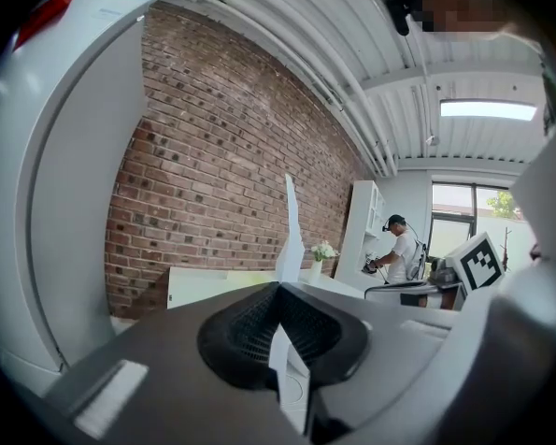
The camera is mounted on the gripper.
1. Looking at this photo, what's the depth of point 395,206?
227.4 cm
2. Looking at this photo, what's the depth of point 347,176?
169.7 cm
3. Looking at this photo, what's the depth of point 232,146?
77.5 cm
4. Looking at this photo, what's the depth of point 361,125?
136.1 cm
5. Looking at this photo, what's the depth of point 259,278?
79.4 cm
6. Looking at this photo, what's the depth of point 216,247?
81.3 cm
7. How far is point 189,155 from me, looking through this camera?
64.1 cm
